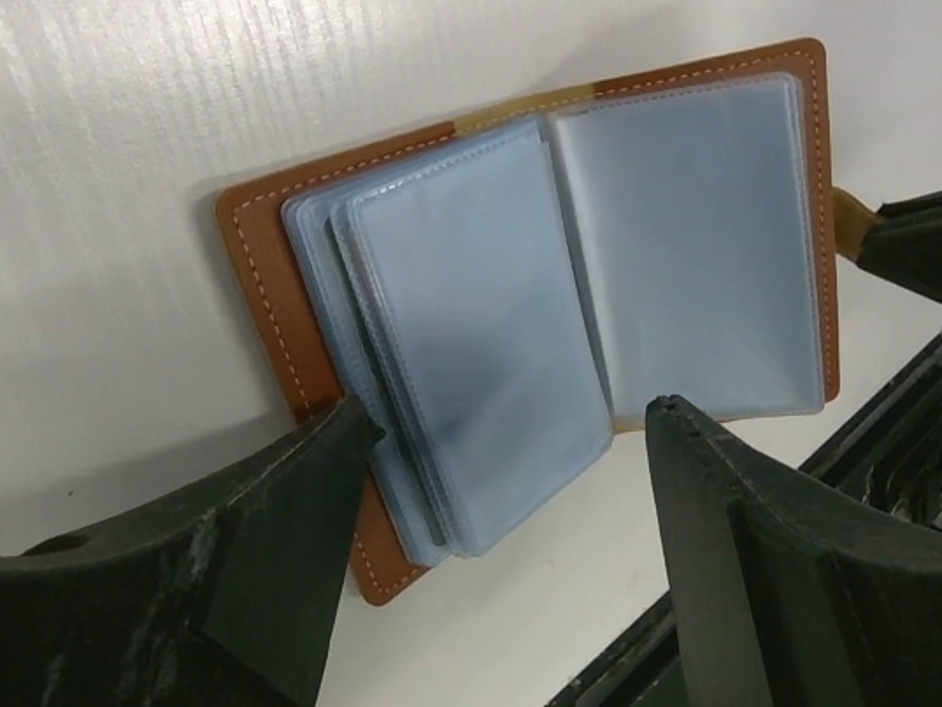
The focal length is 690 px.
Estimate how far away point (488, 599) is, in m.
0.197
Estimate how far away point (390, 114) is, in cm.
15.3
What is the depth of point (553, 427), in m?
0.181
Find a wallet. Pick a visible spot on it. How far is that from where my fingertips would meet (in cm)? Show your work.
Where the fingertips would meet: at (506, 412), depth ≈ 14.9 cm
Wallet: at (514, 272), depth ≈ 16.5 cm
Ahead = object depth - fingertip depth = 16.5 - 14.9 = 1.6 cm
Right of the fingertips ≈ 0.1 cm
Down from the fingertips ≈ -3.1 cm
Total distance = √(ahead² + right² + down²) = √(1.6² + 0.1² + (-3.1)²) = 3.5 cm
